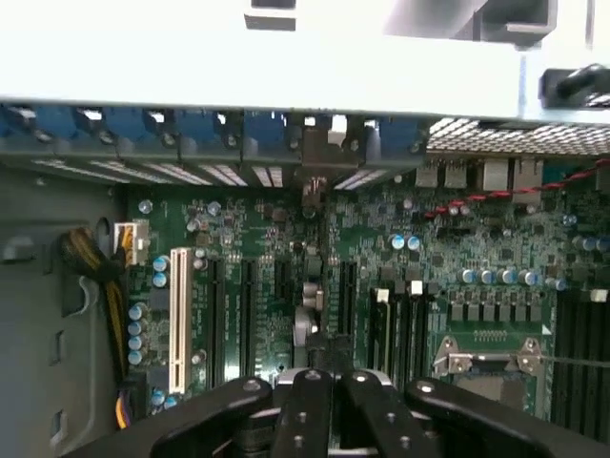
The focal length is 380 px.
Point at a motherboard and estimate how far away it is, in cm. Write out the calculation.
Pixel: (435, 288)
Opposite edges: (128, 286), (602, 292)
Span in the image = √((602 - 128)² + (292 - 286)²) = 474 px
True span ≈ 29.1 cm
Distance from the camera = focal length · true span / span in the image = 380 · 29.1 / 474 = 23.3 cm
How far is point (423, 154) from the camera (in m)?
0.129
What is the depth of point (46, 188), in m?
0.160
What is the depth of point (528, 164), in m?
0.211
